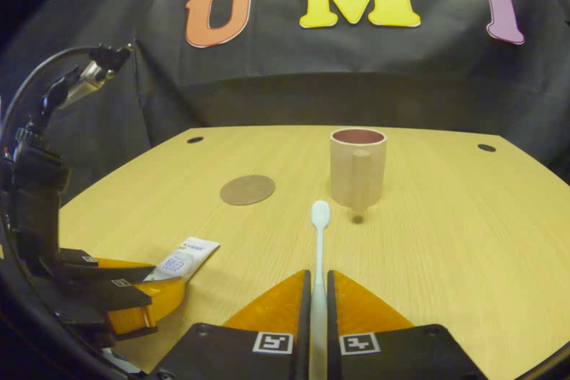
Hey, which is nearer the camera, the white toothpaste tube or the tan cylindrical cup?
the white toothpaste tube

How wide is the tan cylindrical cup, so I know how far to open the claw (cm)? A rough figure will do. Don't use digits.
seven centimetres

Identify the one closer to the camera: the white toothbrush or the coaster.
the white toothbrush

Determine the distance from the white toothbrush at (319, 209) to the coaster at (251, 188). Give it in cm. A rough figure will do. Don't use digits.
twenty centimetres

